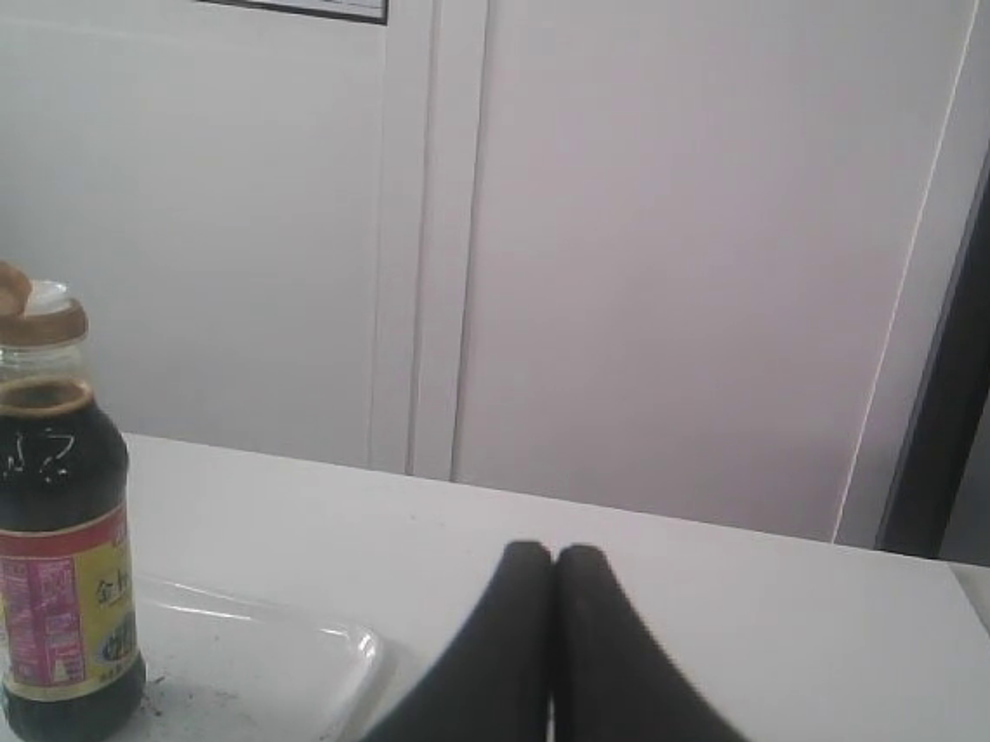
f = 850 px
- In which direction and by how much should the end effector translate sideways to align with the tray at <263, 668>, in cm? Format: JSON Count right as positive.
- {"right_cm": -16.7}
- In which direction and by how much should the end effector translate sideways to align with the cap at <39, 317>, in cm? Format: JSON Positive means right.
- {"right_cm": -21.7}
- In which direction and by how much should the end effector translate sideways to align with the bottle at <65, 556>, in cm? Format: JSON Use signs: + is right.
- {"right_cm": -22.2}
